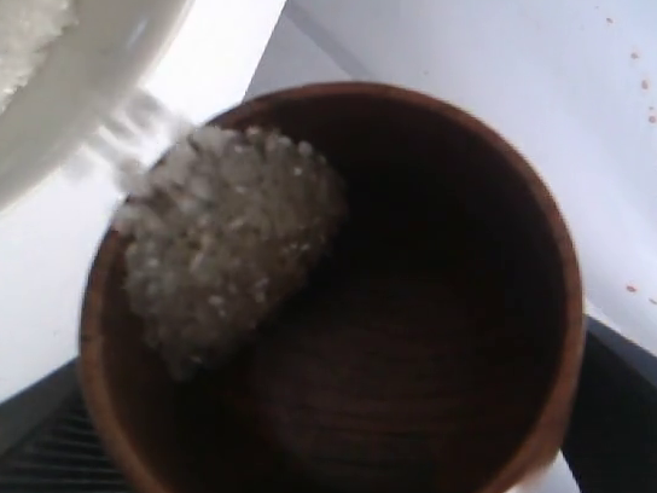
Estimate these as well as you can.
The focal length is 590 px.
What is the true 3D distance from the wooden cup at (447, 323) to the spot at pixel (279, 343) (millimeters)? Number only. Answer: 35
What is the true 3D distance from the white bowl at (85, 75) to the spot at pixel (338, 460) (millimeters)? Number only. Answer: 106
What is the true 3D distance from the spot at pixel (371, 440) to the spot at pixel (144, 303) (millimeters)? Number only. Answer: 52
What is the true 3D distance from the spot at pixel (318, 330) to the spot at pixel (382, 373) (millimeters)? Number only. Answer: 16
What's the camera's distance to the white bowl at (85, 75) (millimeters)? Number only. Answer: 145
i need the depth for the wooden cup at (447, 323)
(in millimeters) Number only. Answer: 122
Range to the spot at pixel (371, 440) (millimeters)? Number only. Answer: 117
